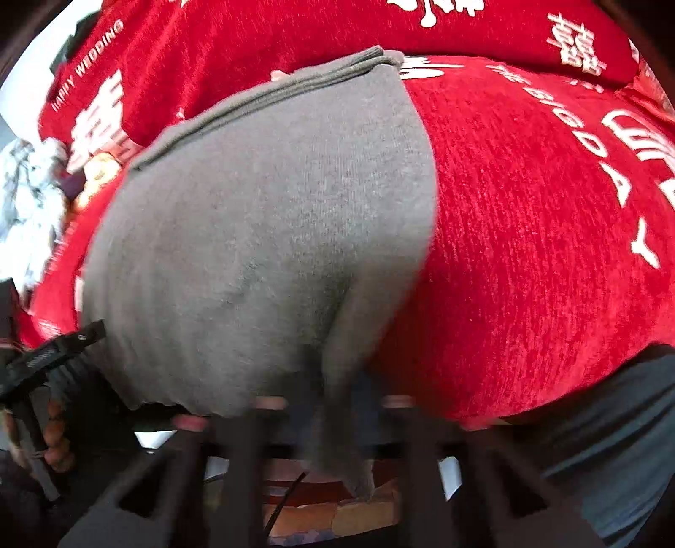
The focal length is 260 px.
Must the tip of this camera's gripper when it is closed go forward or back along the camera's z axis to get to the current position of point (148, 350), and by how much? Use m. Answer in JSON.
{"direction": "forward", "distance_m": 0.023}

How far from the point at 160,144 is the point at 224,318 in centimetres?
30.5

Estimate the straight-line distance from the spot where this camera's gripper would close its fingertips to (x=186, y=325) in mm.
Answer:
89

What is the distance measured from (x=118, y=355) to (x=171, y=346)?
0.082 meters

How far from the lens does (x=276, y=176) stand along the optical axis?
0.142m

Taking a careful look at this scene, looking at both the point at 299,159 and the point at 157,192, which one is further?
the point at 157,192

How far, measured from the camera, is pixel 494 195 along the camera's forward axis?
0.353 ft

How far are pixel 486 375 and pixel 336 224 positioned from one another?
0.106 meters

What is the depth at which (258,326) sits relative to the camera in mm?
125

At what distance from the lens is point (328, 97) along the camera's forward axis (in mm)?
180

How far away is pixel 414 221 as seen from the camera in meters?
0.107

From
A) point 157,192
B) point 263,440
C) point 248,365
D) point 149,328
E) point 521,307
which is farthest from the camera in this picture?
point 157,192

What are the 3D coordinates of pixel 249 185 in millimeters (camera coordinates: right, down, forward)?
(-51, -64, 148)

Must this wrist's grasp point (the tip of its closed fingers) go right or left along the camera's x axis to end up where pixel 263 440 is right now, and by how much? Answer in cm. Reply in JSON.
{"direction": "left", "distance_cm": 2.1}

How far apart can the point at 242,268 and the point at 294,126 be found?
0.118m

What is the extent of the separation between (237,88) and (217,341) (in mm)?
534

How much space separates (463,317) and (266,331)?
94 mm

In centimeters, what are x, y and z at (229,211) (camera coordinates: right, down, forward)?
(-6.2, -4.6, 14.5)

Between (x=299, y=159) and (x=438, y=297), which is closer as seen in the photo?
(x=438, y=297)

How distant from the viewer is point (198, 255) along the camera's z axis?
141 mm

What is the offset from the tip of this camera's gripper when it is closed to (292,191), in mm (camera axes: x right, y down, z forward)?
(-22, -89, 4)

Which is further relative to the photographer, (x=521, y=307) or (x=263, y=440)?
(x=521, y=307)

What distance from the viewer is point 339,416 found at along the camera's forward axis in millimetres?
108

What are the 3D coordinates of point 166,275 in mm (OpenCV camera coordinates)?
(-109, -8, 146)

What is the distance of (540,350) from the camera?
0.098 meters

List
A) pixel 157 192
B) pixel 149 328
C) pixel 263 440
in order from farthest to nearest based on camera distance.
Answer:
pixel 157 192 > pixel 149 328 > pixel 263 440

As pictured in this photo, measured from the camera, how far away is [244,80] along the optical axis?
1.243 feet
